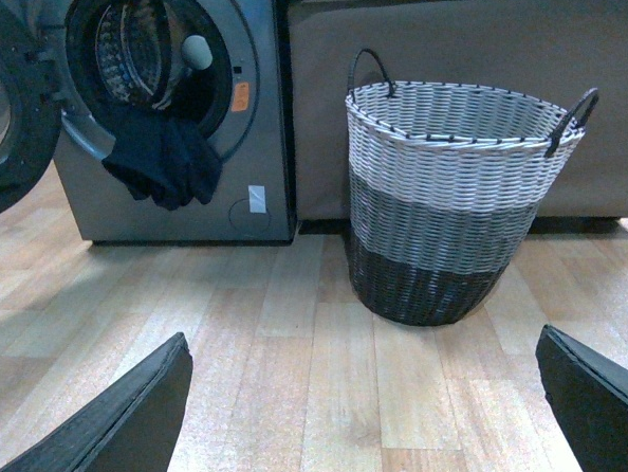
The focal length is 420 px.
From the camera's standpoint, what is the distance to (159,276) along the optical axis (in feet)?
3.589

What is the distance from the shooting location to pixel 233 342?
0.883m

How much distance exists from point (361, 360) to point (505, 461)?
0.989 feet

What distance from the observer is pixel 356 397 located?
755 mm

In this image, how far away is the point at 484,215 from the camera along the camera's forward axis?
2.421 ft

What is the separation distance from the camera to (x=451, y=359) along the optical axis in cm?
83.1

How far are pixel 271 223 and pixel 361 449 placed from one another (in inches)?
25.05

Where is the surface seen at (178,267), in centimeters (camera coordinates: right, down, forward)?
(-36.4, 8.4, 113.1)

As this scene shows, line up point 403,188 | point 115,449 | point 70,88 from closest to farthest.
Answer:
point 115,449 → point 403,188 → point 70,88

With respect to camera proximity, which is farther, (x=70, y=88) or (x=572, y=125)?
(x=70, y=88)

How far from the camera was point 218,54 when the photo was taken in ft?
3.006

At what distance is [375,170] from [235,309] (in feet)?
1.518

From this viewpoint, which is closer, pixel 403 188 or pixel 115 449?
pixel 115 449

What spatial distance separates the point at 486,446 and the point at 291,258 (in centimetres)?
65.5

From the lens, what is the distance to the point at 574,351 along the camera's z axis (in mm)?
87

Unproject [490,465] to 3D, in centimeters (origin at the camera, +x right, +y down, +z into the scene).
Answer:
(27.0, 35.1, 62.9)

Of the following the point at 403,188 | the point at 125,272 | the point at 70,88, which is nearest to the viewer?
the point at 403,188

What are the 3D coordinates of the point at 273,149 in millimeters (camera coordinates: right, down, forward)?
(-98, -207, 1021)

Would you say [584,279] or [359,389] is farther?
[584,279]

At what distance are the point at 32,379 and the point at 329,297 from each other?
62.8cm

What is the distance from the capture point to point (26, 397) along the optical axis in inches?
30.38

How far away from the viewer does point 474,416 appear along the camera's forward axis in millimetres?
707

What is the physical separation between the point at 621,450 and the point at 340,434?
676 mm
